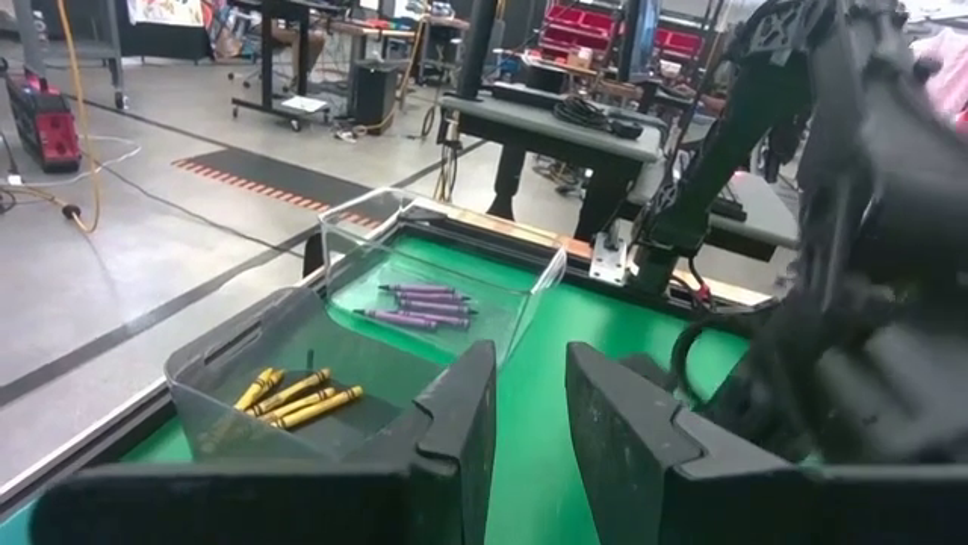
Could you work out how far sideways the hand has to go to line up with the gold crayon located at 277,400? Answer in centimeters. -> left: 18.0 cm
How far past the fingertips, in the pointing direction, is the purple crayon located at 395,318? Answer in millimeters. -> about 385 mm
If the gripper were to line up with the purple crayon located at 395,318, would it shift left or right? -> left
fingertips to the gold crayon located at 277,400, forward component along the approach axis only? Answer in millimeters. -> about 236 mm
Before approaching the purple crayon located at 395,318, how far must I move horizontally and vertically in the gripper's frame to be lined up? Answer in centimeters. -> left: 11.2 cm / down: 16.7 cm
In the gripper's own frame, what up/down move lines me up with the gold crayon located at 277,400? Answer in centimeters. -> down: 17.1 cm
